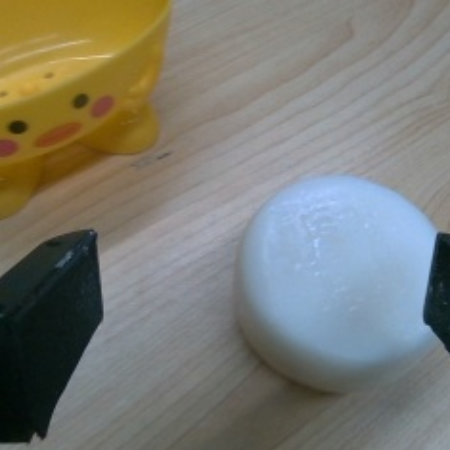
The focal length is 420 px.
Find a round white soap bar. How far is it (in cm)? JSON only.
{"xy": [334, 267], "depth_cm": 11.8}
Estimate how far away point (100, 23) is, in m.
0.174
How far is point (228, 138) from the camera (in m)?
0.190
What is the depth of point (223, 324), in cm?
14.7
